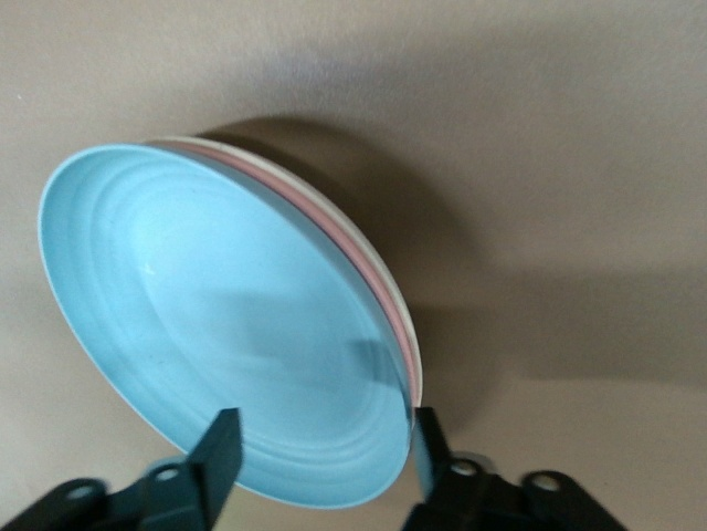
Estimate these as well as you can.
Question: Find the depth of point [485, 258].
a: 10 centimetres b: 46 centimetres c: 28 centimetres d: 17 centimetres
Answer: d

Question: Farther one, point [345, 61] or point [19, 40]?
a: point [19, 40] b: point [345, 61]
Answer: a

Question: whats closer to the camera point [83, 470] or point [588, 501]
a: point [588, 501] b: point [83, 470]
Answer: a

